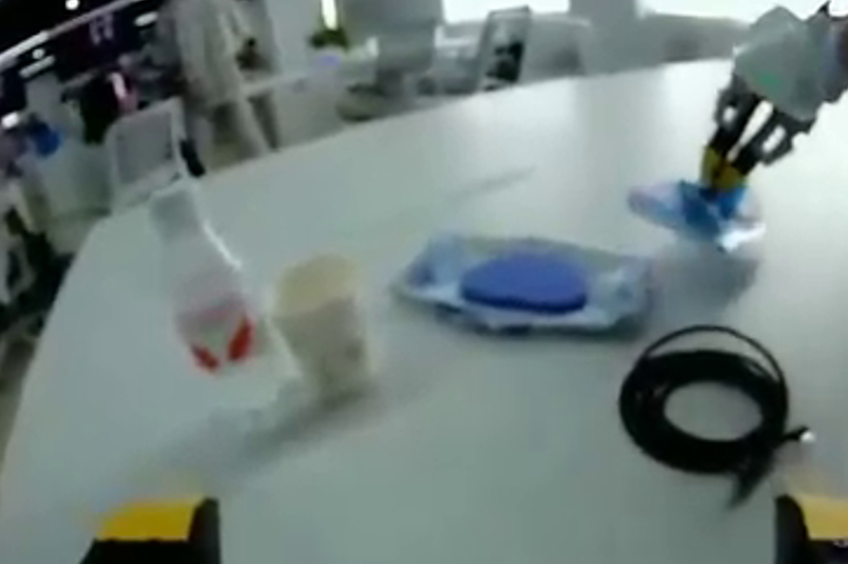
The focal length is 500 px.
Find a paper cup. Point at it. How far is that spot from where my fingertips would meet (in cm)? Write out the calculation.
Where the fingertips would meet: at (482, 486), depth ≈ 12.4 cm
Paper cup: at (318, 294), depth ≈ 31.6 cm
Ahead = object depth - fingertip depth = 31.6 - 12.4 = 19.2 cm
Right of the fingertips ≈ -11.2 cm
Down from the fingertips ≈ -5.0 cm
Distance = √(ahead² + right² + down²) = √(19.2² + (-11.2)² + (-5.0)²) = 22.8 cm
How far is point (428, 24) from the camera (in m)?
2.853
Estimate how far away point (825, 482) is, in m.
0.229
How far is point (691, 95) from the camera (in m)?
1.118
